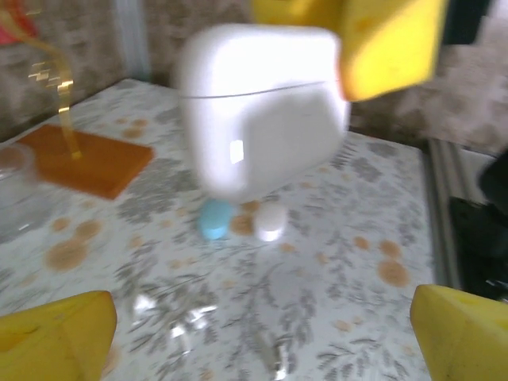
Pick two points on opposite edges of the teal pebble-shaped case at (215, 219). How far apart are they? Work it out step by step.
True size ≈ 4.1 cm
Edge pixels: (199, 214), (229, 224)
Size in pixels = sqrt((229 - 199)^2 + (224 - 214)^2) = 32 px
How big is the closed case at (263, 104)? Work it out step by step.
True size ≈ 4.0 cm
Edge pixels: (251, 24), (277, 188)
Size in pixels = sqrt((277 - 251)^2 + (188 - 24)^2) = 166 px
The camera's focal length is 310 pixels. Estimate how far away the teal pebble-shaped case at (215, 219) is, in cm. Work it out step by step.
Depth = focal length * true size / size in pixels = 310 * 4.1 / 32 = 39.7 cm
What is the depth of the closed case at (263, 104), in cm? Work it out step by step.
Depth = focal length * true size / size in pixels = 310 * 4.0 / 166 = 7.5 cm
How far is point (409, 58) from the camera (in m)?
0.092
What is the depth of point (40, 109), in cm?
59.5
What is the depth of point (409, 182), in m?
0.541
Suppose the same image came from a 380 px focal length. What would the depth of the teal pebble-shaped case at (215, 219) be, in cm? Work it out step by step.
Depth = focal length * true size / size in pixels = 380 * 4.1 / 32 = 48.7 cm
